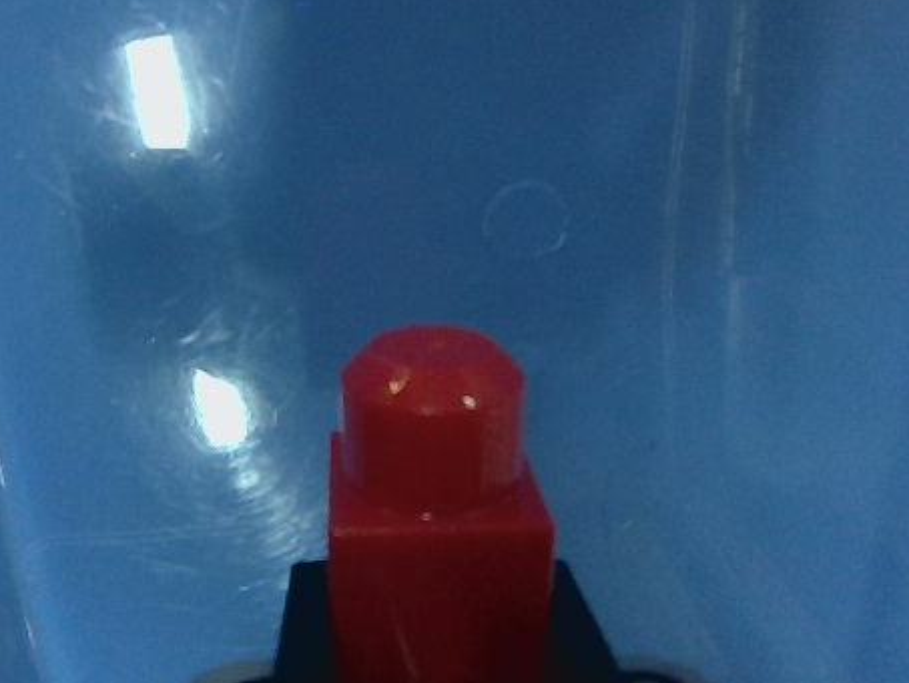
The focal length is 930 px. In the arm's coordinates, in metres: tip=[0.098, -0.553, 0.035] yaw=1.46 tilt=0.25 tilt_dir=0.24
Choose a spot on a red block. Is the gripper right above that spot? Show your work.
Red block: at (438, 515)
Spot straight below the gripper: (428, 617)
Gap right in the image ≈ -0.002 m
Gap up in the image ≈ 0.036 m
Image right, in the arm's axes = (cos(yaw), sin(yaw)) = (cos(1.46), sin(1.46)) = (0.111, 0.994)
Image up, in the arm's axes = (-sin(yaw), cos(yaw)) = (-0.994, 0.111)
Move = gap right * image right + gap up * image up = -0.002 * (0.111, 0.994) + 0.036 * (-0.994, 0.111) = (-0.036, 0.002) m
New position = tip + move = (0.098, -0.553) + (-0.036, 0.002) = (0.062, -0.551) m
Distance to move = sqrt((-0.036)^2 + 0.002^2) = 0.036 m
Lined up (within 0.02 m)? 0.036 >= 0.02, so no
